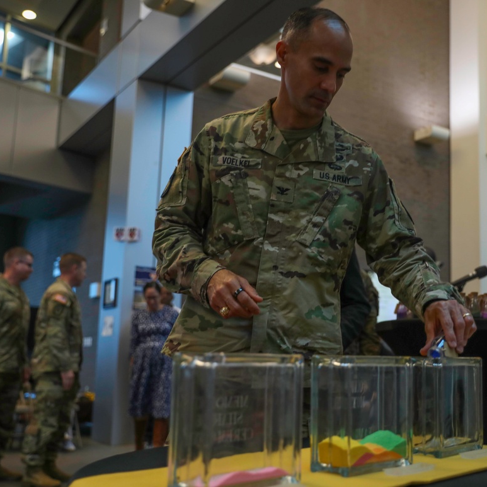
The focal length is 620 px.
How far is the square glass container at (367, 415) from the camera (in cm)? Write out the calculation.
Endpoints: (360, 355), (360, 474)
Actual size ≈ 16.9 cm
Size in pixels = 474 - 355 = 119 px
Distance = focal length × actual size / size in pixels = 620 × 16.9 / 119 = 88.1 cm
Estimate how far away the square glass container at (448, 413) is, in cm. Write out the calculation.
Endpoints: (448, 357), (448, 456)
Actual size ≈ 16.6 cm
Size in pixels = 456 - 357 = 99 px
Distance = focal length × actual size / size in pixels = 620 × 16.6 / 99 = 104.0 cm
